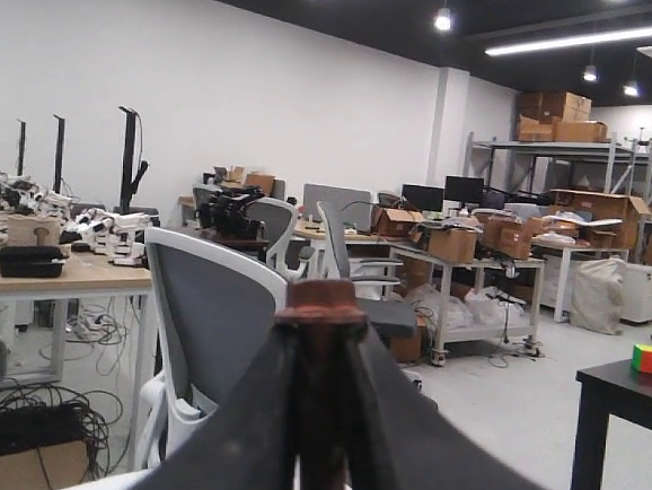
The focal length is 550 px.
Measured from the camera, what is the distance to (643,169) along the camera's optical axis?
5.856 meters

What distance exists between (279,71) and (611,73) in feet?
12.495

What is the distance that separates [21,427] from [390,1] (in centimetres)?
499.4

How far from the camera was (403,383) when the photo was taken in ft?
0.302

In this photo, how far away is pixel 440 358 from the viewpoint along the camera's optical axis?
11.429ft

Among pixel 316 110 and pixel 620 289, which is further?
pixel 316 110

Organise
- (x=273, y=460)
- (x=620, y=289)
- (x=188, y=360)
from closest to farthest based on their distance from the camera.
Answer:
(x=273, y=460) < (x=188, y=360) < (x=620, y=289)

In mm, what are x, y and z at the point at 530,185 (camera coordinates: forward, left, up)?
(6637, -2441, 711)

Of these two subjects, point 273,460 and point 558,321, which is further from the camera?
point 558,321

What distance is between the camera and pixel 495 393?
10.262 feet

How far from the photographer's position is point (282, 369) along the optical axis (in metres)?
0.096

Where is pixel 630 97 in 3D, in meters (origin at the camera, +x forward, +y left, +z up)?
(6.114, -3.348, 1.626)

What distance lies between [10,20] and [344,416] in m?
4.638

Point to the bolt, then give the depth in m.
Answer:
(318, 305), 0.112 m

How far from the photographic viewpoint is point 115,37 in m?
4.227

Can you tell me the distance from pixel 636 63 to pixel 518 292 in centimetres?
349.3

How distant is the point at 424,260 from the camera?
3.505m

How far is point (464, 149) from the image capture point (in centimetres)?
632.4
